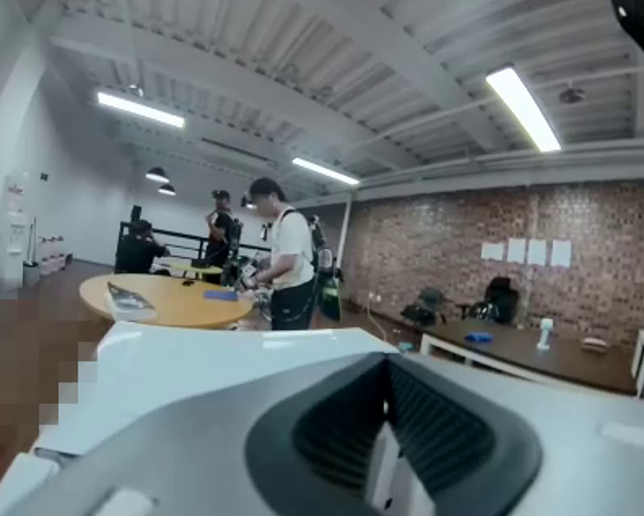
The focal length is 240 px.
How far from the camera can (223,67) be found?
2168 mm

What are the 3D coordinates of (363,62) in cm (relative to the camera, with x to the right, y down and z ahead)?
(31.0, -183.0, 188.0)

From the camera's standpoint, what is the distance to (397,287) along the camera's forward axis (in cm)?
395.8

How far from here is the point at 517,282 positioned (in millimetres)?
2284

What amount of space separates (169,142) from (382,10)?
4.612m

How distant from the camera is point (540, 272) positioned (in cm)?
206.5

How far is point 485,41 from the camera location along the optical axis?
1179 mm

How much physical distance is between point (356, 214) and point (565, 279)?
13.084ft

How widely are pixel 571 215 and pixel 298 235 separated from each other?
284.7 cm

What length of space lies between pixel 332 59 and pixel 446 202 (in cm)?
251.2

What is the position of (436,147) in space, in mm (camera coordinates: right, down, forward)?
(1674, -1672, 3175)

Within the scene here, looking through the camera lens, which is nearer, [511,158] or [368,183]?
[511,158]

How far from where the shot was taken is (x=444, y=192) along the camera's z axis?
3.343m

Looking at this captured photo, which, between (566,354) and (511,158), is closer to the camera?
(566,354)

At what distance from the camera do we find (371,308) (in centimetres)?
442.5

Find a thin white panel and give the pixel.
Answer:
(381, 471)

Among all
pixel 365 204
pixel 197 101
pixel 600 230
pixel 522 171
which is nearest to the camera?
pixel 600 230

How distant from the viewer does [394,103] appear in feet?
7.898
